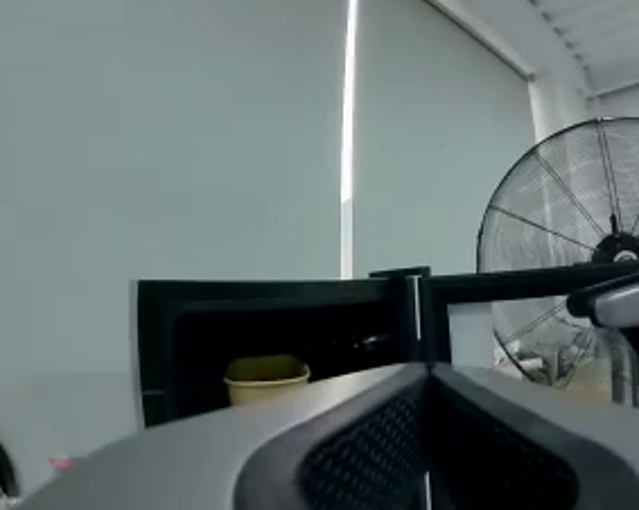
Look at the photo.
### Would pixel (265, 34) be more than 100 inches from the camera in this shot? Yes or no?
No

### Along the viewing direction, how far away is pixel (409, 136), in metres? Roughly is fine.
1.37 metres

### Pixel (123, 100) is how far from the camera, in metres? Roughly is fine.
0.85 metres

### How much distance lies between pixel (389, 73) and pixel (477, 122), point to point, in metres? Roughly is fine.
0.67 metres

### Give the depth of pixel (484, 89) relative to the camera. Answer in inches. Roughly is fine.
68 inches

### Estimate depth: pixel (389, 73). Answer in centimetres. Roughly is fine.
133 centimetres

